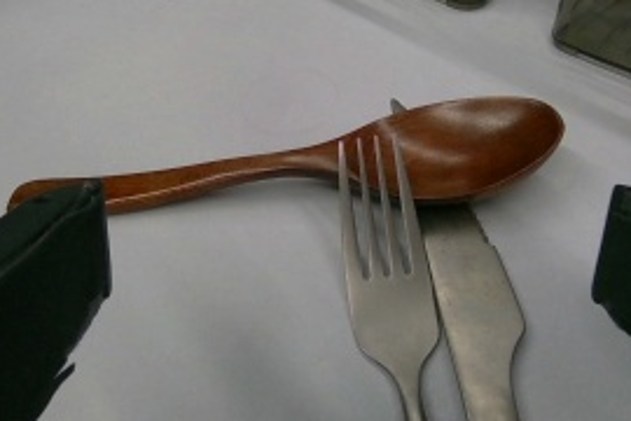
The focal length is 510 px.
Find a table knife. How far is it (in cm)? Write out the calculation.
Location: (475, 309)
Opposite edges: (444, 332), (521, 314)
Size in the image = sqrt((521 - 444)^2 + (332 - 314)^2) = 79 px
Actual size: about 2.1 cm
Depth = focal length * actual size / size in the image = 510 * 2.1 / 79 = 13.6 cm
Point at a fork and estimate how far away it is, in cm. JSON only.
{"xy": [386, 265], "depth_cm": 14.9}
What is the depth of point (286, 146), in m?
0.187
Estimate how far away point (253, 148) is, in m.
0.188
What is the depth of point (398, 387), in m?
0.126
